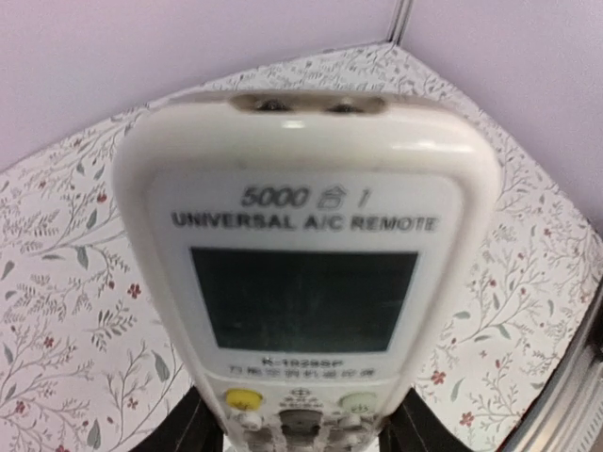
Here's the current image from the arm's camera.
- Estimate how far pixel (x=144, y=104) lies from pixel (x=220, y=83) in the physical scene. Give it in centimeters.
- 14.3 cm
- In this picture, how far from the camera is pixel (x=206, y=217) (centimeters)?
- 3.6 cm
- Would you say pixel (x=490, y=426) or pixel (x=513, y=108) is farther from the camera?
- Pixel (x=513, y=108)
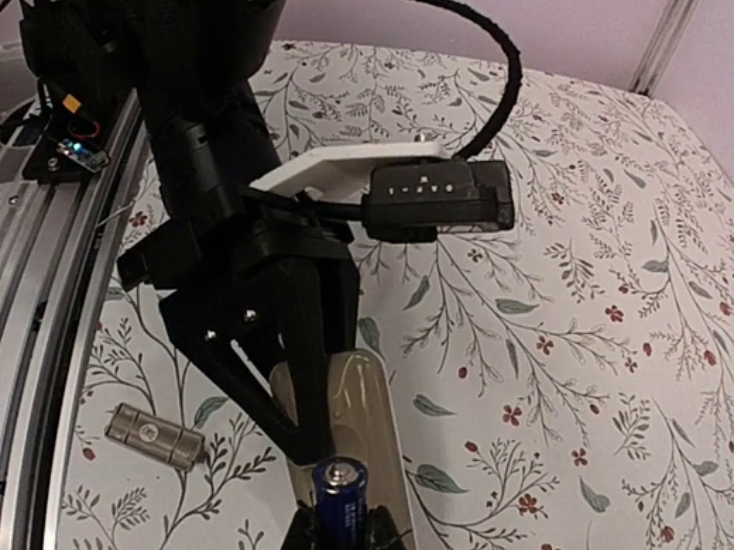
- Estimate how far pixel (x=417, y=76) lies from pixel (x=579, y=453) in the physical scene. Give it in centimeters.
- 43.1 cm
- In this picture, how far from the camera is pixel (x=579, y=453) (centimeters)?
- 27.5 cm
- Would you say pixel (x=261, y=247) or pixel (x=441, y=83) is farther from the camera?
- Pixel (x=441, y=83)
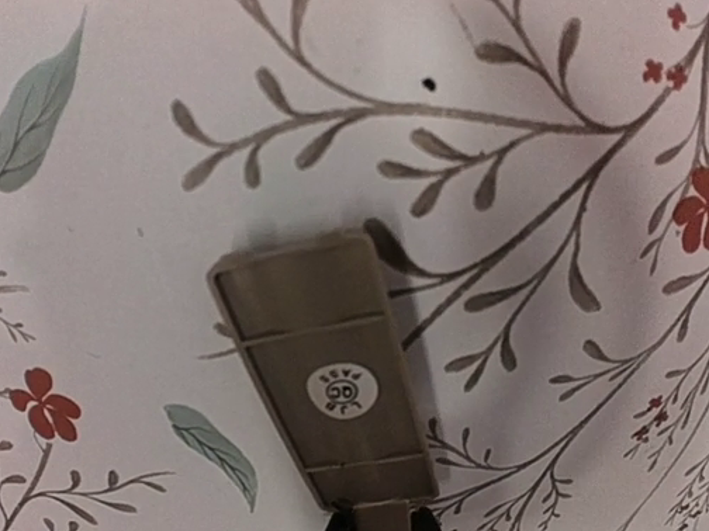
- Estimate how far pixel (x=139, y=356) lies from pixel (x=87, y=486) in the physical scene. Give it in centimeters.
- 4.6 cm
- In this picture, how far from the camera is pixel (x=139, y=356) (centimeters)?
- 7.7 cm
